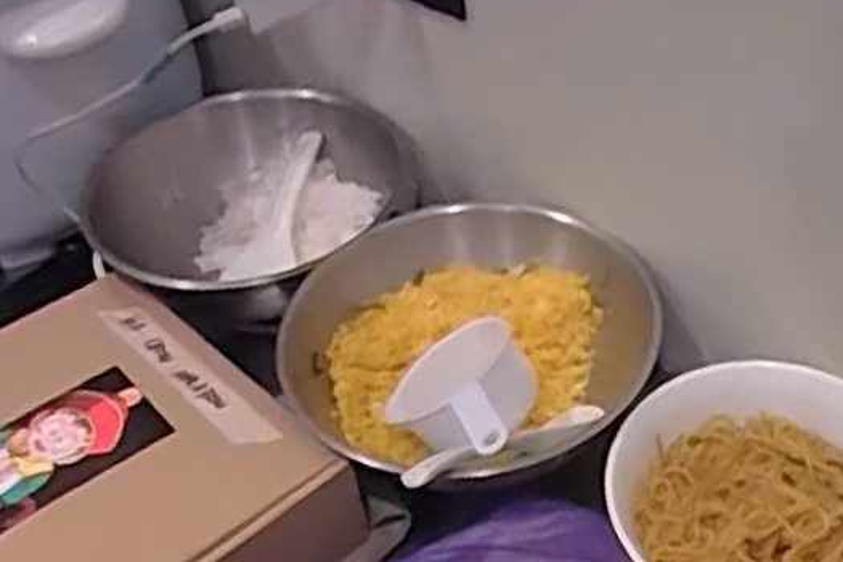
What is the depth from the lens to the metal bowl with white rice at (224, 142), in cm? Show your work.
Edges: (102, 259), (393, 124)
Real size across the line of sight ≈ 23.8 cm
Apparent size = sqrt((393 - 102)^2 + (259 - 124)^2) = 321 px
Focal length ≈ 1090 px
Depth = focal length * real size / apparent size = 1090 * 23.8 / 321 = 80.8 cm
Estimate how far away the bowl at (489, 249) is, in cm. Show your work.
Edges: (275, 341), (662, 341)
Real size across the line of sight ≈ 24.4 cm
Apparent size = 662 - 275 = 387 px
Depth = focal length * real size / apparent size = 1090 * 24.4 / 387 = 68.7 cm
